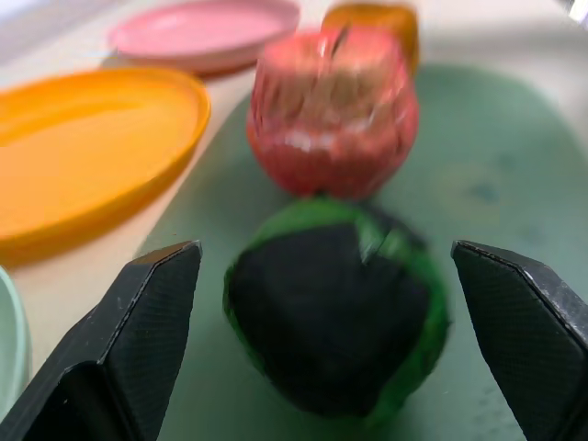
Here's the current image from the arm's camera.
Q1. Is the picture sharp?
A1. No, the image is rather soft and blurry, especially in the background.

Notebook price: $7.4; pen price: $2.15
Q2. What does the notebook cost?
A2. $7.4

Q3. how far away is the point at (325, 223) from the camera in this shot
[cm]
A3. 9.0

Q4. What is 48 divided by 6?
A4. 8

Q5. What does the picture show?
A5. Two dark gripper fingers are positioned around a round green and black object on a green surface, with a red apple-like object behind it and colorful dishes nearby.

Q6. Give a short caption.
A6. Gripper reaching for a round object

